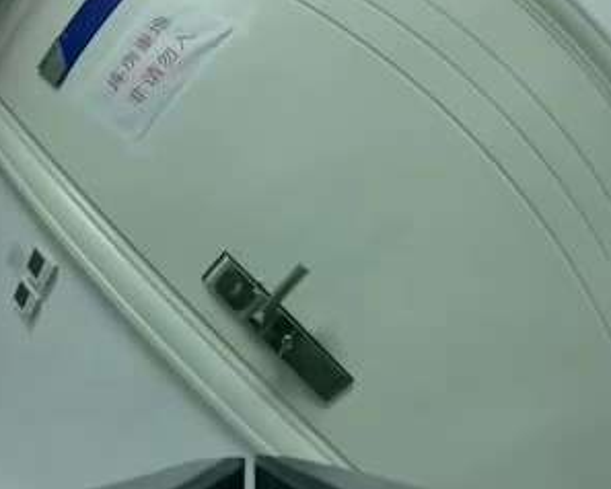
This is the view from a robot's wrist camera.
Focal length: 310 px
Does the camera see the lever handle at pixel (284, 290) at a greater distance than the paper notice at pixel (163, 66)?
no
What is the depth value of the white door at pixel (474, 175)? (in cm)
About 51.8 cm.
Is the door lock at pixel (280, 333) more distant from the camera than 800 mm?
no
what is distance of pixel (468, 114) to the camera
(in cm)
Its depth is about 51.7 cm.
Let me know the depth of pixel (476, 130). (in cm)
Approximately 51.6 cm.
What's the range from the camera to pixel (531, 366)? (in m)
0.507 m or so.
